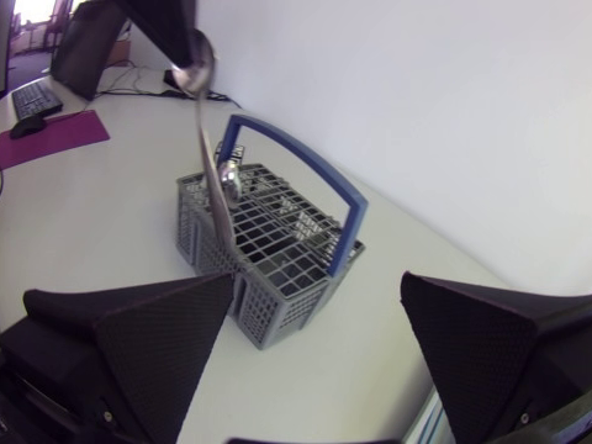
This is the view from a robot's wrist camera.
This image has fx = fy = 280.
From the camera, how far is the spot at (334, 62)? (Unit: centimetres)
73.3

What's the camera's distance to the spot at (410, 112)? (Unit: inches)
25.8

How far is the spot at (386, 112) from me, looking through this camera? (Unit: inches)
27.3

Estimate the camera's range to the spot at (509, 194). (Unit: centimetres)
55.1

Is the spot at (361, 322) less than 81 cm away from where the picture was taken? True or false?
true

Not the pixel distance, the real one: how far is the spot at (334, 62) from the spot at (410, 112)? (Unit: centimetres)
27.8

